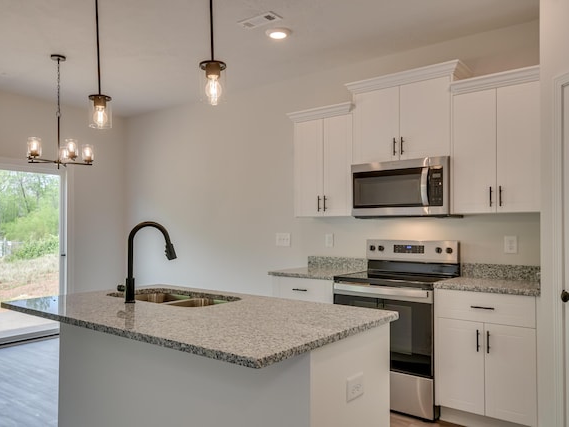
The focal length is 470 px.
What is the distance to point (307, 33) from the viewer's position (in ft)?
11.2

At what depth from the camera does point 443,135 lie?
3259 millimetres

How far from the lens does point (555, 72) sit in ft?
8.11

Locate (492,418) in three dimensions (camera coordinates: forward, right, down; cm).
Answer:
(293, 129, 127)

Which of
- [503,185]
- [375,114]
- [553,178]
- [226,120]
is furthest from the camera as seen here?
[226,120]

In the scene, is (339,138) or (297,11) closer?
(297,11)

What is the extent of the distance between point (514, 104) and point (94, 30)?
2901 millimetres

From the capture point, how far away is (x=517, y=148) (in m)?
2.96

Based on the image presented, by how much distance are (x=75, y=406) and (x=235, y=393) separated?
109 centimetres

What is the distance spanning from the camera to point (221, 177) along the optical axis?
5.08 metres

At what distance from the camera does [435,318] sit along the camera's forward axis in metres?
3.02

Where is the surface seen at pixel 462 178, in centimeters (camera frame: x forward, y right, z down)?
(317, 120, -24)

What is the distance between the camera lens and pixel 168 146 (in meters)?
5.62

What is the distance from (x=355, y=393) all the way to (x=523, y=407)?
1588 mm

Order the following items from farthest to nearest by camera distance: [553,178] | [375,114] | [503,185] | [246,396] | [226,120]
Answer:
[226,120]
[375,114]
[503,185]
[553,178]
[246,396]

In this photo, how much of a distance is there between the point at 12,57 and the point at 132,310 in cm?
298

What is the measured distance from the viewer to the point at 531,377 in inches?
106

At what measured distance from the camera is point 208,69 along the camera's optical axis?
2163 mm

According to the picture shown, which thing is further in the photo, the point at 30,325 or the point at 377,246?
the point at 30,325

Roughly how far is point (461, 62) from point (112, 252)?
15.0 ft

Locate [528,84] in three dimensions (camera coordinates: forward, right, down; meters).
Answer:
(2.93, 1.51, -0.80)

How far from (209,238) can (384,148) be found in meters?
2.40

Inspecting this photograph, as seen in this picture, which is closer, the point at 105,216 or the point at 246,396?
the point at 246,396
